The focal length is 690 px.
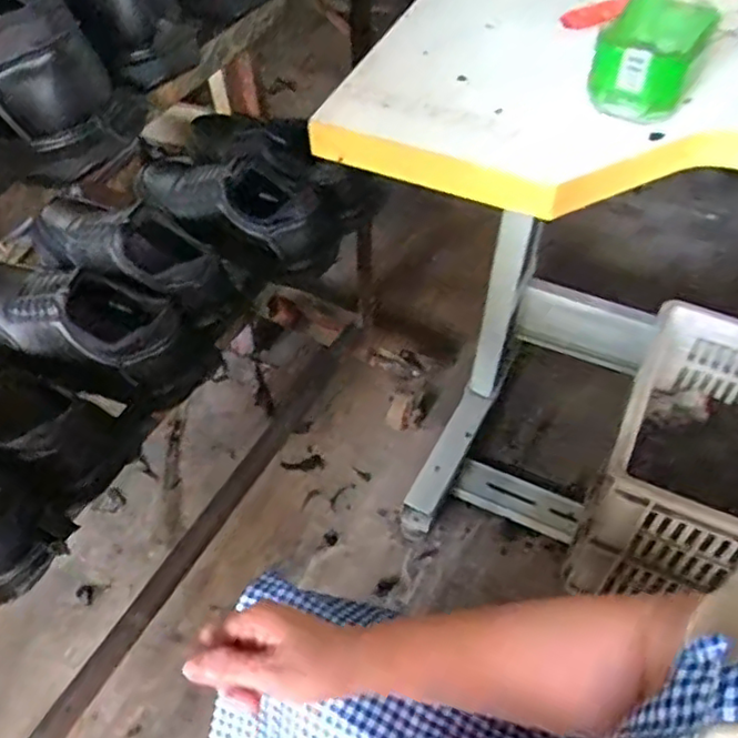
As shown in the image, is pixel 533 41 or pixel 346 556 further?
pixel 346 556

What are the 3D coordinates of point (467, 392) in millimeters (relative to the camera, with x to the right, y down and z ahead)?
(182, 43, 1289)

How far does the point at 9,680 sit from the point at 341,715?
0.759 m

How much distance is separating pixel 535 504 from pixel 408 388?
11.84 inches

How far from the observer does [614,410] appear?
50.49 inches

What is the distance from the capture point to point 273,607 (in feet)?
1.613

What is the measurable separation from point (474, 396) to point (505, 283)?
0.245 metres

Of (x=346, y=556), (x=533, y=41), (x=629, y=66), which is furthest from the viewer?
(x=346, y=556)

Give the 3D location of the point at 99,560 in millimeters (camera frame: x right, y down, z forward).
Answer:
(-460, 327, 1171)

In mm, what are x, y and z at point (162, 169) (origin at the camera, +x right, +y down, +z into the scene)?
(-285, -276, 944)

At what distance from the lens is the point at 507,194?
561mm

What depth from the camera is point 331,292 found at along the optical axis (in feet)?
4.122

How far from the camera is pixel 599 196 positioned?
570 millimetres

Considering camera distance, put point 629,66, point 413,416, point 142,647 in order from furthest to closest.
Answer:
point 413,416 > point 142,647 > point 629,66

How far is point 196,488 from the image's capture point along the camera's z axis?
1258mm

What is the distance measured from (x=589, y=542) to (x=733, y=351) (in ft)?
1.197

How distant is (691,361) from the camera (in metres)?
1.094

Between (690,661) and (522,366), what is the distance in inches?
37.12

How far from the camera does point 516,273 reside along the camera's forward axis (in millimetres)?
1103

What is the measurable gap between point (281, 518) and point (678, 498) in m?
0.669

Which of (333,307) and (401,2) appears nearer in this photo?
(333,307)

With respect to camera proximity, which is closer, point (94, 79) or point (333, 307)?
point (94, 79)

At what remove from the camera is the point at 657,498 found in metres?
0.832
